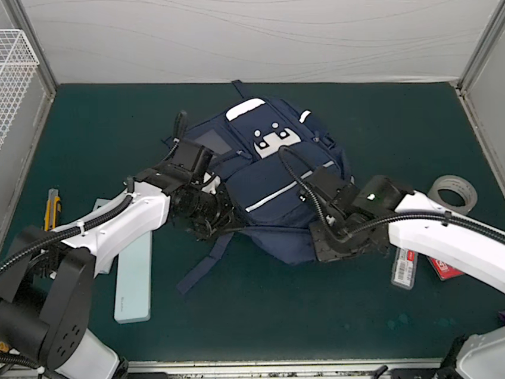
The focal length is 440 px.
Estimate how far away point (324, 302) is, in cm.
85.2
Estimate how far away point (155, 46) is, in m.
1.17
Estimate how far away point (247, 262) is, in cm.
87.7
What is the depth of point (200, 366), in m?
0.80
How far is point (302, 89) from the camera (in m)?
1.22
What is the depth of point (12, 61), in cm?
73.6
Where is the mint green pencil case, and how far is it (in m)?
(133, 298), 0.839 m
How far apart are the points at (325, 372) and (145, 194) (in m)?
0.49
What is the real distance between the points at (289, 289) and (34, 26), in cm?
88.3
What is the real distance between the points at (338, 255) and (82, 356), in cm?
40.5
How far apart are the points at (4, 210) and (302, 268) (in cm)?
71.2
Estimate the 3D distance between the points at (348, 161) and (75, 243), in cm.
64.8
